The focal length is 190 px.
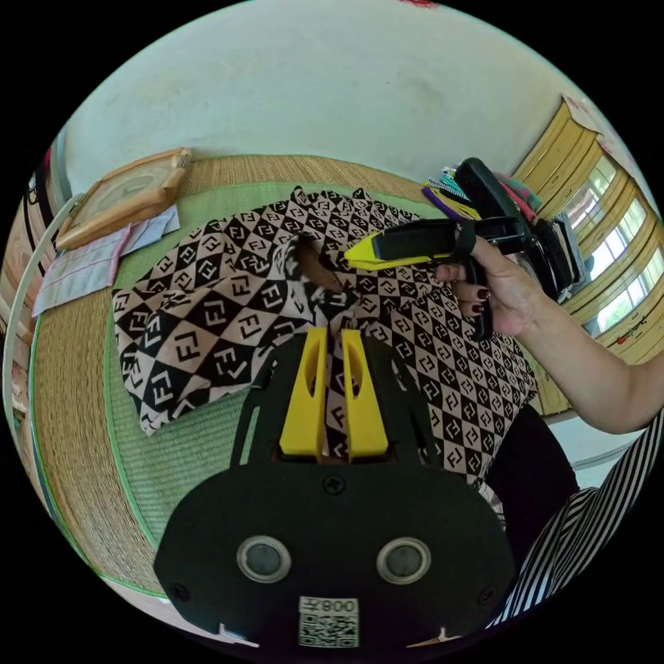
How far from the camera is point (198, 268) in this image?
0.772 ft

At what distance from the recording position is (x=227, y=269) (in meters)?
0.248

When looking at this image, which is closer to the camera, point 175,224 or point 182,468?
point 182,468

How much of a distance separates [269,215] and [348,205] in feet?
0.668

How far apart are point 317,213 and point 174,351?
39.3 centimetres

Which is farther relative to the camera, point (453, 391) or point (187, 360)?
point (453, 391)

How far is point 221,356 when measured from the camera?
0.189 meters

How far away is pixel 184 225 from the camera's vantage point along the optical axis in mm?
285

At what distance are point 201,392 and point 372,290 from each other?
0.291 meters

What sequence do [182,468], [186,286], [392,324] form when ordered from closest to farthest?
[182,468]
[186,286]
[392,324]

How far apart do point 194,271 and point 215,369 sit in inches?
6.36

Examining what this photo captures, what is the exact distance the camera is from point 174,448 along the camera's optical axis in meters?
0.156

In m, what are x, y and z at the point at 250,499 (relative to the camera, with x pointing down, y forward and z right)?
(0.046, 0.041, -0.024)

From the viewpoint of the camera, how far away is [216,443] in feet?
0.578

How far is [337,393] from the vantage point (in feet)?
0.750

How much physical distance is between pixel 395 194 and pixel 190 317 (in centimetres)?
79.4

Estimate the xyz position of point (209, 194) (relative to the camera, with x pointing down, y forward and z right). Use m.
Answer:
(-0.350, 0.340, -0.302)

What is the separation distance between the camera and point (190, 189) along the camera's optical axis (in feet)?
1.090

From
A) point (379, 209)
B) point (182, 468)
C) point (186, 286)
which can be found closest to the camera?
point (182, 468)

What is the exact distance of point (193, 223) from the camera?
0.294m

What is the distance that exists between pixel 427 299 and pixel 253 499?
41.9 cm

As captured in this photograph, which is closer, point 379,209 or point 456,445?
point 456,445

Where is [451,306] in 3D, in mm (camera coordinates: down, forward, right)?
(-70, 386, 262)
